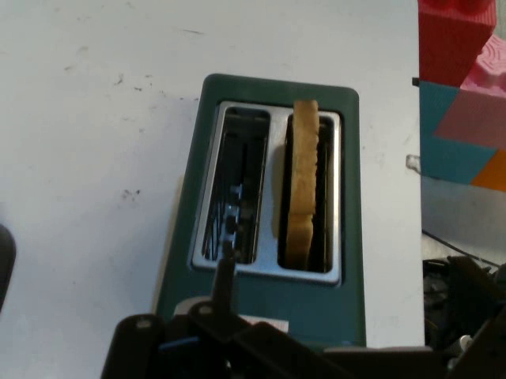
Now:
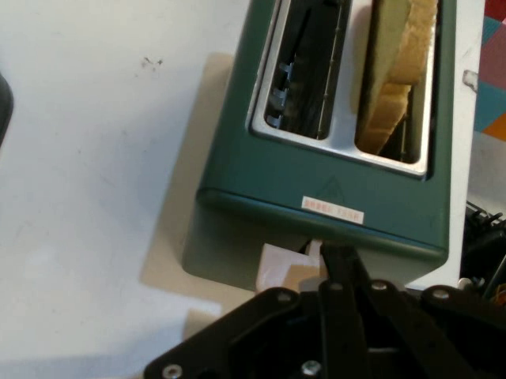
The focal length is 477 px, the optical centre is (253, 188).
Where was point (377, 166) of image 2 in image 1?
[297, 280]
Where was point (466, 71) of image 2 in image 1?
[408, 156]
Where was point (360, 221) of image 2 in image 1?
[286, 329]
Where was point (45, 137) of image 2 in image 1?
[44, 275]
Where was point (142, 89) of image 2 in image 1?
[124, 218]
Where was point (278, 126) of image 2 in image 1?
[234, 241]
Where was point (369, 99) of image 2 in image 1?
[287, 223]
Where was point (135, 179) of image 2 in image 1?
[123, 300]
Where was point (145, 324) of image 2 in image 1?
out of view
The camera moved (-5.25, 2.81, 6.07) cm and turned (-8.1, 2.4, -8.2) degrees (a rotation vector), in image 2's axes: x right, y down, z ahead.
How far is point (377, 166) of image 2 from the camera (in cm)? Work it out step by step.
Match in image 1: (297, 280)
Lens distortion: small
Corrected for the turn = (297, 280) rotated by (8.1, -2.4, 8.2) degrees = (268, 215)
Parallax in x = 268 - 377 = -109 px
Pixels from centre = 268 - 253 = 15 px
Depth = (focal length · move right - pixels from centre · move ahead) / parallax = (477 · (-5.25) - 15 · 6.07) / (-109) = (-2504.25 - 91.05) / (-109) = -2595.3 / (-109) = 23.8 cm
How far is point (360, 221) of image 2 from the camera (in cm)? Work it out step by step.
Match in image 1: (286, 329)
Lens distortion: small
Corrected for the turn = (286, 329) rotated by (8.1, -2.4, 8.2) degrees = (250, 260)
Parallax in x = 250 - 360 = -110 px
Pixels from centre = 250 - 253 = -3 px
Depth = (focal length · move right - pixels from centre · move ahead) / parallax = (477 · (-5.25) - (-3) · 6.07) / (-110) = (-2504.25 - (-18.21)) / (-110) = -2486.04 / (-110) = 22.6 cm
